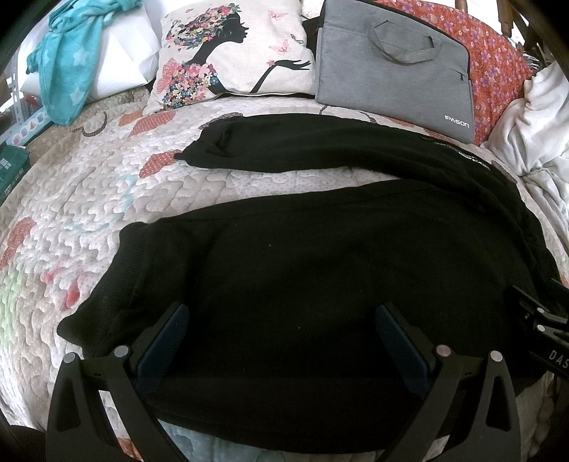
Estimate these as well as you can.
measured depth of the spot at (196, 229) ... 13.8 cm
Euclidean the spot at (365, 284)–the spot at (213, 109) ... 37.9 cm
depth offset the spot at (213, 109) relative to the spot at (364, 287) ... 21.5 cm
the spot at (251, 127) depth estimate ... 25.3 cm
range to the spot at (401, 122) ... 32.5 cm
